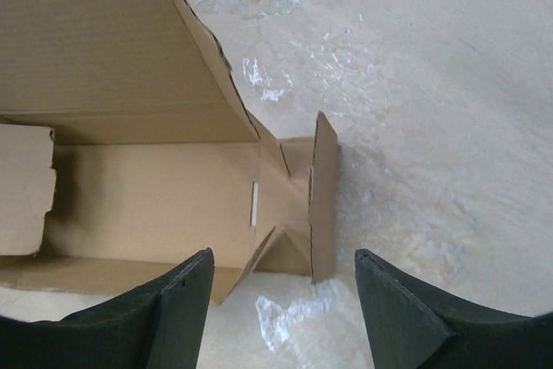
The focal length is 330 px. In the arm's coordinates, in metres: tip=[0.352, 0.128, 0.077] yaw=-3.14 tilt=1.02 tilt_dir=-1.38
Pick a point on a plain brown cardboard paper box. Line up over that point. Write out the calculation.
Plain brown cardboard paper box: pixel (100, 74)
Where the gripper would land: (316, 248)
Error right in the picture ≈ -0.098 m
Error up in the picture ≈ 0.091 m
Picture right, in the arm's axes = (cos(yaw), sin(yaw)) = (cos(-3.14), sin(-3.14)) = (-1.000, -0.002)
Picture up, in the arm's axes = (-sin(yaw), cos(yaw)) = (0.002, -1.000)
Move = error right × picture right + error up × picture up = -0.098 × (-1.000, -0.002) + 0.091 × (0.002, -1.000) = (0.098, -0.091) m
New position = tip + move = (0.352, 0.128) + (0.098, -0.091) = (0.450, 0.037) m
Length of the move = √(0.098² + (-0.091)²) = 0.134 m
Lined up before moving (within 0.02 m)? 0.134 ≥ 0.02, so no
